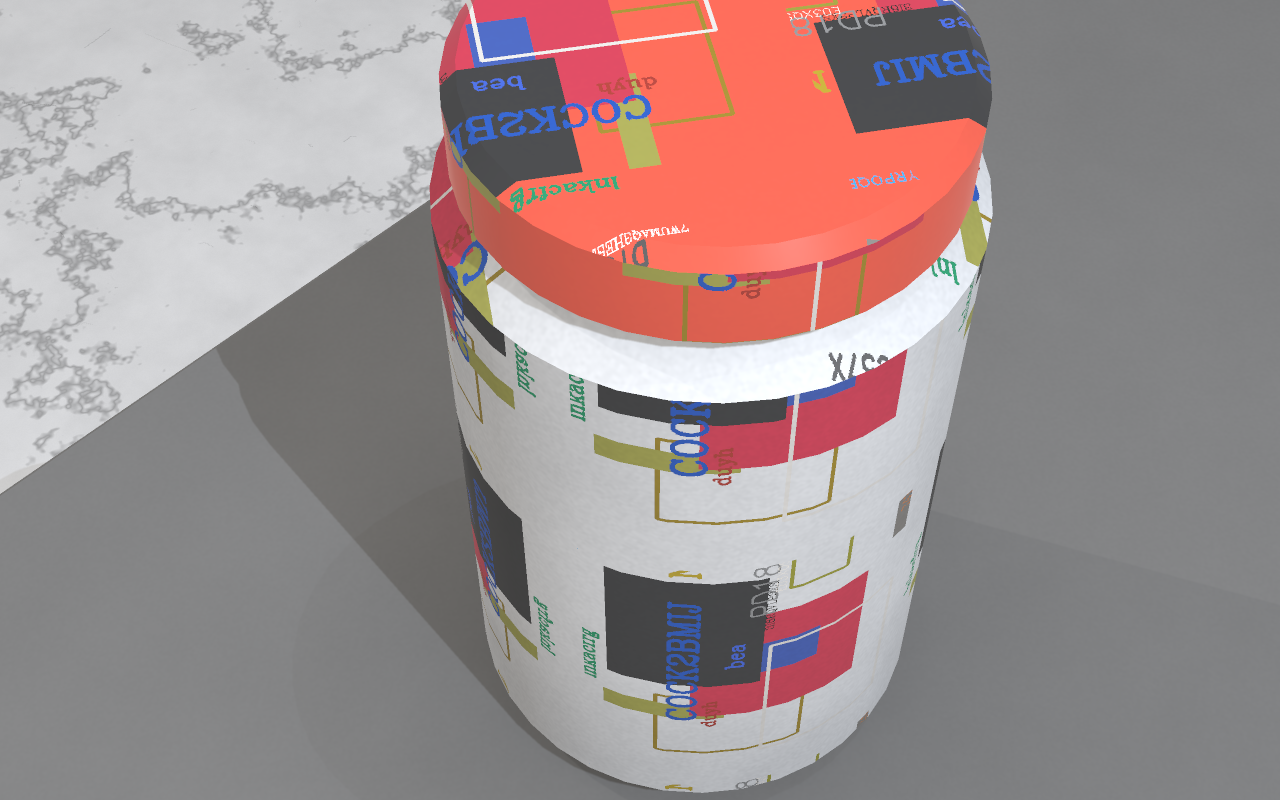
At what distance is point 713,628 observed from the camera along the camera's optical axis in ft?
0.78

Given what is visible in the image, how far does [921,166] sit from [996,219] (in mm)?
167

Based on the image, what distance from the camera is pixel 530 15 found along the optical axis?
210mm

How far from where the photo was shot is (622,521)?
0.728 feet

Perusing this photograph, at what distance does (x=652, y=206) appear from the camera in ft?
0.63

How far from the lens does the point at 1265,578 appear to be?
1.004 ft

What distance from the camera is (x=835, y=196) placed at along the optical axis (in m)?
0.19

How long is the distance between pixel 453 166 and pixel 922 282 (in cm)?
5.4

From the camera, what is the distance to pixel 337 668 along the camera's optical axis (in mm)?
296

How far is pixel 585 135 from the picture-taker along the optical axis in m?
0.20

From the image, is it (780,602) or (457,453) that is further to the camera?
(457,453)

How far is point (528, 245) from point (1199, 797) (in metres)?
0.15

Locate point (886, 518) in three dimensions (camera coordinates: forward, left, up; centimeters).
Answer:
(23.4, -3.2, -1.5)

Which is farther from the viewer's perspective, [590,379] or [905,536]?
[905,536]

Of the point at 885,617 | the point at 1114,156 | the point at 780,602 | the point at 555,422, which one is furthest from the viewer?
the point at 1114,156

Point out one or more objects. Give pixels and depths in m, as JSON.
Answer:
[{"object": "jar", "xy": [705, 357], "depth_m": 0.200}]

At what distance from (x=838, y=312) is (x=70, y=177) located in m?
1.37

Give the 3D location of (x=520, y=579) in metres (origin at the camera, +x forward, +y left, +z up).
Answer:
(0.249, 0.016, -0.024)
